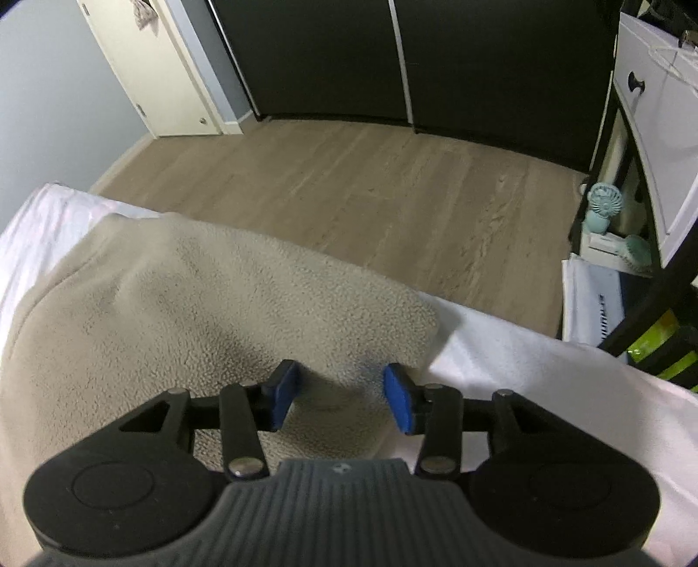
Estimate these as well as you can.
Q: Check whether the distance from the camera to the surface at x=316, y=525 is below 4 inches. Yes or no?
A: Yes
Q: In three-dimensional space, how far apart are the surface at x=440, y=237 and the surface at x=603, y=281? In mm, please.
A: 450 millimeters
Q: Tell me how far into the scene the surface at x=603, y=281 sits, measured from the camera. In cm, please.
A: 57.4 centimeters
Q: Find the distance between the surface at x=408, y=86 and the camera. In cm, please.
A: 103.2 centimeters
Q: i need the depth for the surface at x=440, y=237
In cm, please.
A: 85.6 centimeters
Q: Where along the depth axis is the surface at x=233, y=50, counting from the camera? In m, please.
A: 1.175 meters
